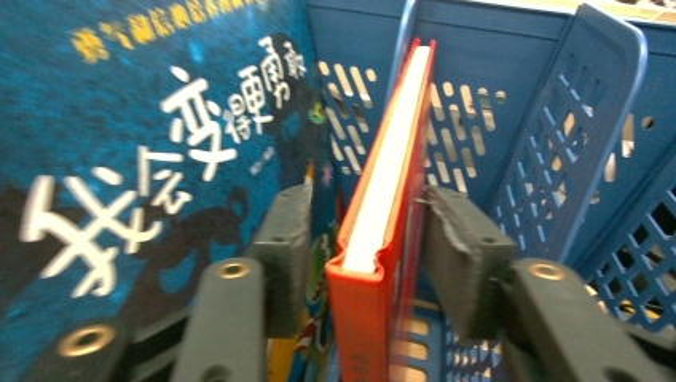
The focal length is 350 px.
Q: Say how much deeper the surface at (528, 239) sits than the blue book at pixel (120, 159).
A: ~8.1 cm
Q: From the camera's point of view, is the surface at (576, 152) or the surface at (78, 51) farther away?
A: the surface at (576, 152)
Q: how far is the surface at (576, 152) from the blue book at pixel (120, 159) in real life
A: ~17.3 cm
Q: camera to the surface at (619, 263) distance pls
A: ~22.8 cm
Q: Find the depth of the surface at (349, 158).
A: ~26.9 cm
